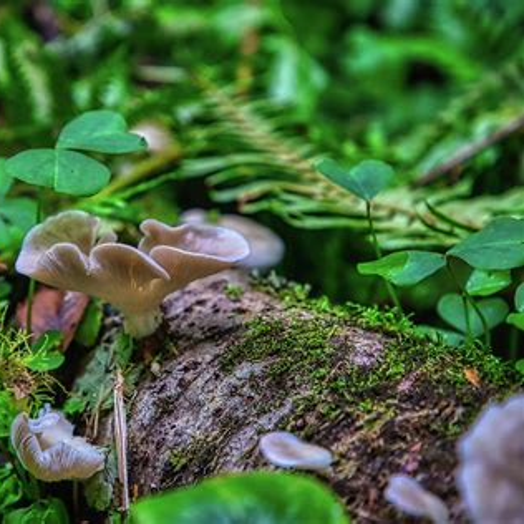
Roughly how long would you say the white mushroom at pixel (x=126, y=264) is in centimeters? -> 5.1
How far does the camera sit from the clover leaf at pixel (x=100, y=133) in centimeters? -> 28.9
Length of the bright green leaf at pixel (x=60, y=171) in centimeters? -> 2.3
